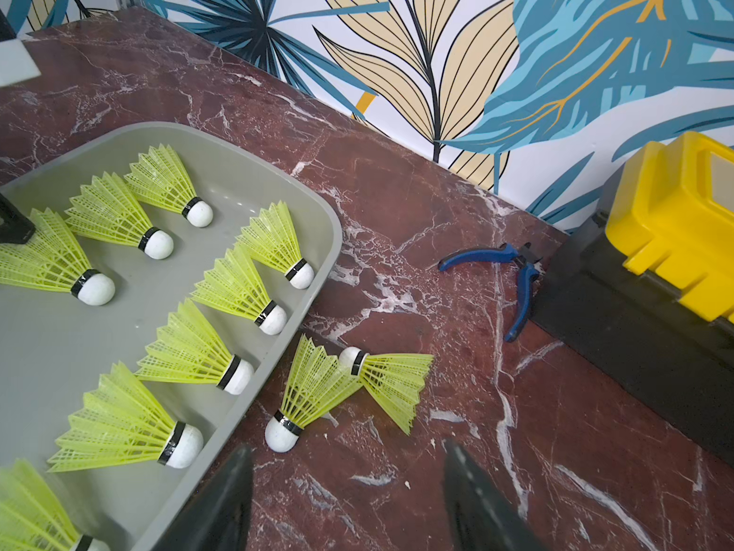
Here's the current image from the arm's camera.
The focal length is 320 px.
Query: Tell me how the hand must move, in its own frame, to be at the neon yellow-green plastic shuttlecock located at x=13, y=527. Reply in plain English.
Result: About 7.0 inches to the left, 3.9 inches down and 1.3 inches forward.
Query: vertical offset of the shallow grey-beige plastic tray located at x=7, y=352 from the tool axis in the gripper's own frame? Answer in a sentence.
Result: For the arm to point straight at the shallow grey-beige plastic tray located at x=7, y=352, its up/down shift in the gripper frame is 2.8 inches down.
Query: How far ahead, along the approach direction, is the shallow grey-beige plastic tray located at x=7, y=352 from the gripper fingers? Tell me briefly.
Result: 5.3 inches forward.
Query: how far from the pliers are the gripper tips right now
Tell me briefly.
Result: roughly 14.5 inches
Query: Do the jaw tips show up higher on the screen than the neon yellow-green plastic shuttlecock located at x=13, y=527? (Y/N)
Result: Y.
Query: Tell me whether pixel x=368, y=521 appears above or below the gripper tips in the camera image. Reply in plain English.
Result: In the camera image, pixel x=368, y=521 is below the gripper tips.
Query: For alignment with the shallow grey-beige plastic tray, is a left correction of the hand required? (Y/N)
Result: Y
